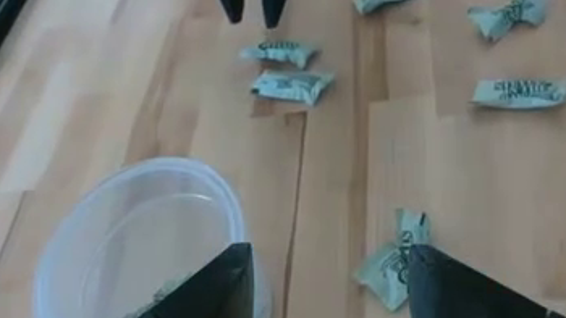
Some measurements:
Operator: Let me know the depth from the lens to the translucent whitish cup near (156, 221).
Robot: 0.282 meters.
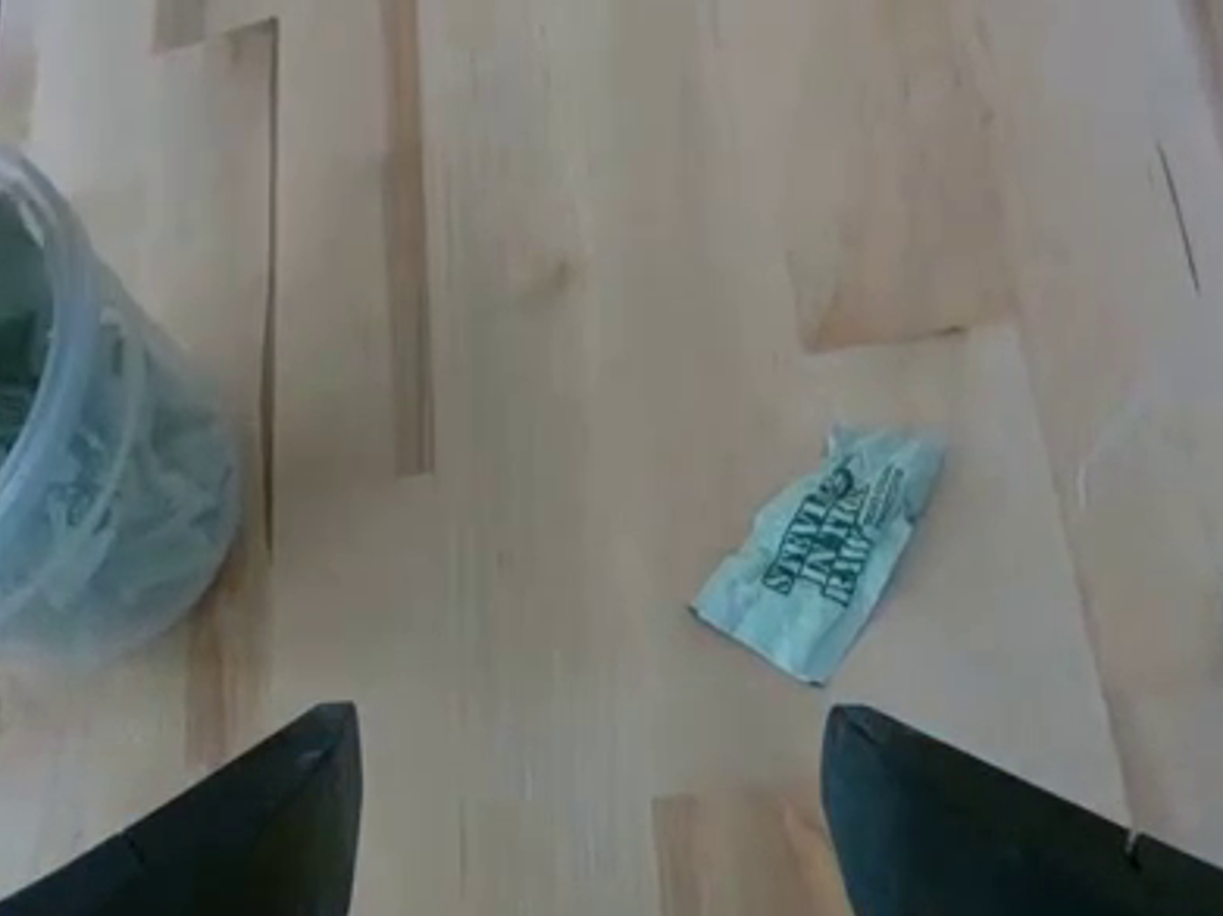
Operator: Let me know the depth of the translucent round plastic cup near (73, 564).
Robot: 0.196 meters.
